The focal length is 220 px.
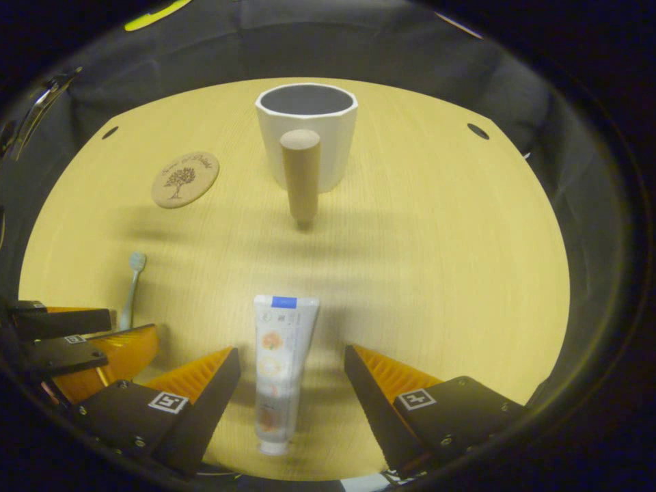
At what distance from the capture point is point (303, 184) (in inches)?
5.14

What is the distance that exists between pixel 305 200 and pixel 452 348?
19.4 cm

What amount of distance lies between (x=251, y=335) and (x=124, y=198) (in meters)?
0.263

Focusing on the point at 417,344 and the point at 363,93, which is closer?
the point at 417,344

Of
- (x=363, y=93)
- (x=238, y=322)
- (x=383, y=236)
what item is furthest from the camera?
(x=363, y=93)

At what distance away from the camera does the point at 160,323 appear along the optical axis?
0.145 metres

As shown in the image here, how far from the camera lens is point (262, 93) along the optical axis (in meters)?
0.135

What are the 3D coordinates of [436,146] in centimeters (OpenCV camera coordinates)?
(16.1, -15.9, 25.7)

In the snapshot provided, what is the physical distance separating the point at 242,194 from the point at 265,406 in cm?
21.8

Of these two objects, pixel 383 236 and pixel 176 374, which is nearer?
pixel 176 374

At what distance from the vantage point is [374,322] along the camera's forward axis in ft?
0.540

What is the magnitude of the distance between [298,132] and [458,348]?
0.759ft

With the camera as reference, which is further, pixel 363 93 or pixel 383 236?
pixel 363 93

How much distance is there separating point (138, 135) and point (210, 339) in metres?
0.435

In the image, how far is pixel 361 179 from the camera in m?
0.218

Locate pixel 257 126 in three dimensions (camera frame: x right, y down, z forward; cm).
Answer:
(-8.8, -18.8, 24.8)

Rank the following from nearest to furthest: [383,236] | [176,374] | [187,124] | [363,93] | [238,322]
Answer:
[176,374] → [238,322] → [383,236] → [187,124] → [363,93]

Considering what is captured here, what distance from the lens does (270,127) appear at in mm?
134

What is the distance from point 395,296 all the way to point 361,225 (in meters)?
0.076

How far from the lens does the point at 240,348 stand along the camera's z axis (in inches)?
5.81

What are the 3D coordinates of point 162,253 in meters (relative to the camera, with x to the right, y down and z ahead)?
(-0.161, 0.007, 0.171)

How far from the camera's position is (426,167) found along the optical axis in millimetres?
234

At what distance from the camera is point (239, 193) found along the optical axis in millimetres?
202
